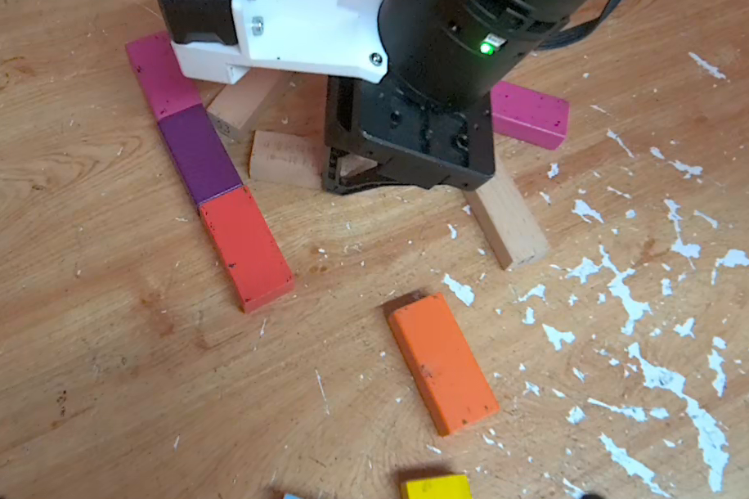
Taking the plain block located at [210, 176] as the fixed target, in which direction, right or left, must the orange block located at [455, 390] travel within the frame?
Answer: left
Compared with 8 cm, is the orange block located at [455, 390] narrower? Answer yes or no.
Answer: yes
Considering only the image's vertical axis, to reach the plain block located at [210, 176], which way does the orange block located at [455, 390] need to move?
Answer: up
